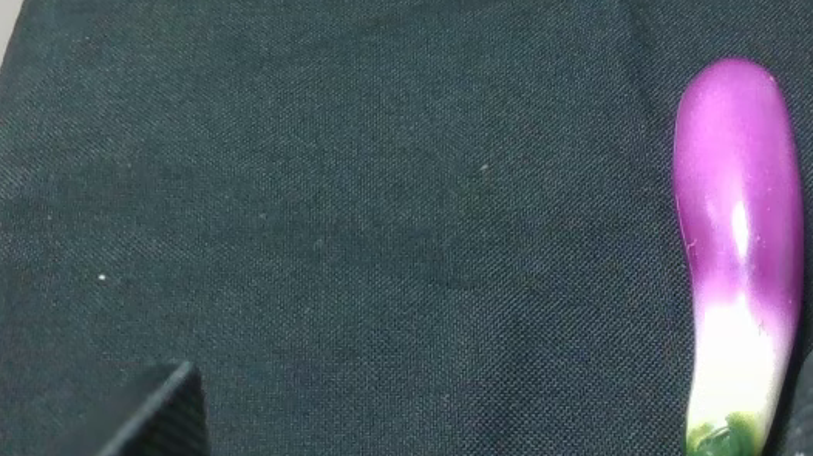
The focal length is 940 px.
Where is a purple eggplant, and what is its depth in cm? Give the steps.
Pixel: (738, 181)
Edges: (693, 295), (801, 296)
Size in the image = √((801 - 693)² + (296 - 295)²) = 108 px
Actual size ≈ 4.0 cm
Distance from the camera = focal length · actual size / size in the image = 940 · 4.0 / 108 = 34.8 cm
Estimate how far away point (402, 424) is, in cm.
36.1
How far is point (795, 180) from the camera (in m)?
0.382
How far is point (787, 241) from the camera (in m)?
0.363
